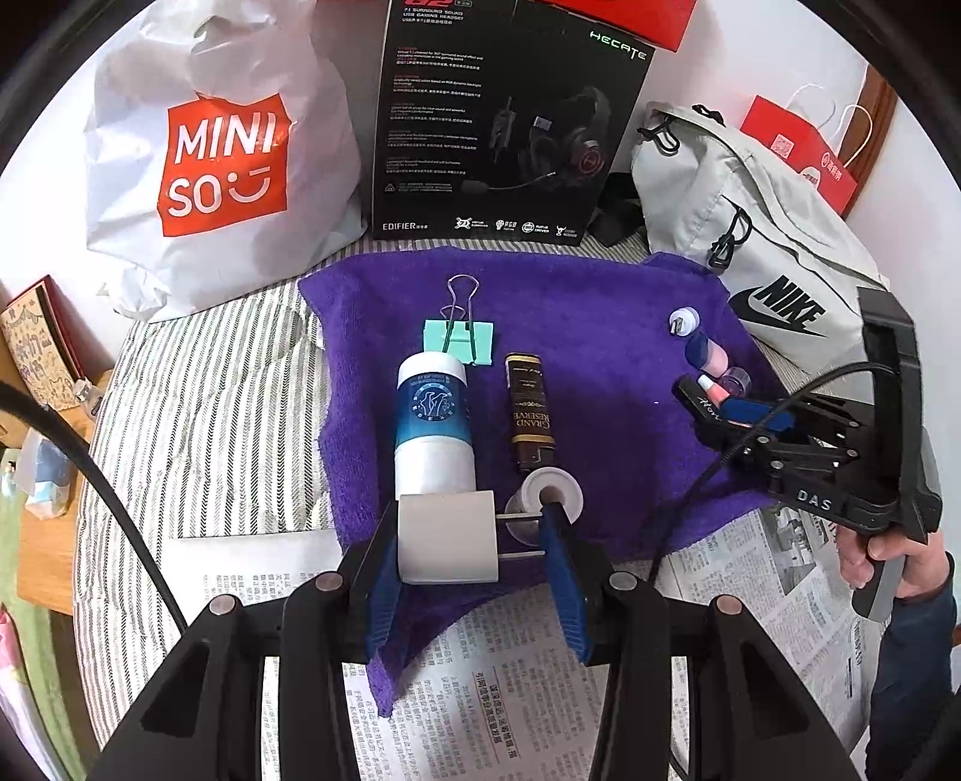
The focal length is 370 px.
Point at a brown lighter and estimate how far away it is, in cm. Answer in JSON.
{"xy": [529, 415], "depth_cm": 20.0}
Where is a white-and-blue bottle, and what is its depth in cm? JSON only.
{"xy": [432, 421], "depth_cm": 16.1}
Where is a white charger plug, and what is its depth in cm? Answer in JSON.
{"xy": [447, 538], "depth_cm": 10.0}
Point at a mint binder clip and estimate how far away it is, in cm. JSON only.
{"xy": [459, 340], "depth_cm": 21.7}
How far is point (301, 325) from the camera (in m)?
0.232
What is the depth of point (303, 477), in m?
0.176
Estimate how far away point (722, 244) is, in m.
0.251
